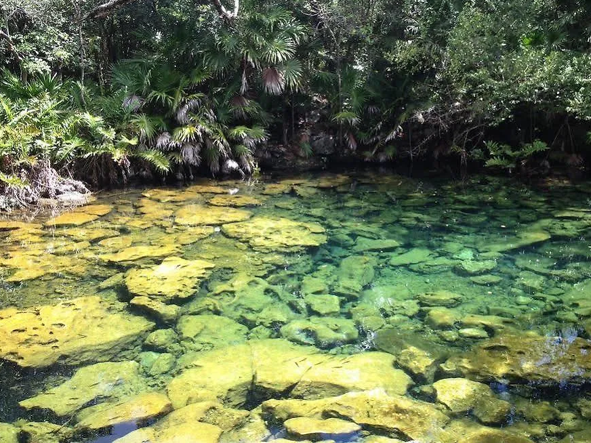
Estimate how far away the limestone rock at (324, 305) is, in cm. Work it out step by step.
Opposite edges: (303, 300), (340, 300)
Real size ≈ 36.5 cm
Apparent size = 340 − 303 = 37 px
Focal length ≈ 490 px
Depth = focal length × real size / apparent size = 490 × 36.5 / 37 = 483.4 cm
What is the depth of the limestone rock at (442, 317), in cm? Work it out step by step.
Opposite edges: (425, 318), (459, 318)
Real size ≈ 31.5 cm
Apparent size = 459 − 425 = 34 px
Depth = focal length × real size / apparent size = 490 × 31.5 / 34 = 454.0 cm
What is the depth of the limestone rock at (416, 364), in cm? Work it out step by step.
Opposite edges: (397, 354), (436, 373)
Real size ≈ 33.1 cm
Apparent size = √((436 − 397)² + (373 − 354)²) = 43 px
Depth = focal length × real size / apparent size = 490 × 33.1 / 43 = 377.2 cm
